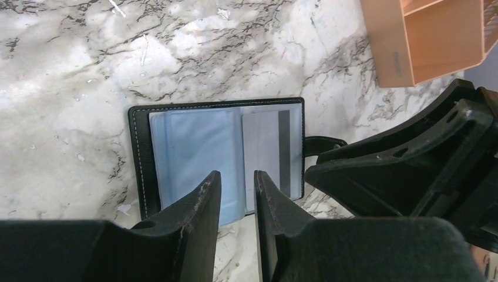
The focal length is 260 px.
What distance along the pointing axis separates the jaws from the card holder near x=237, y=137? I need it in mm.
57
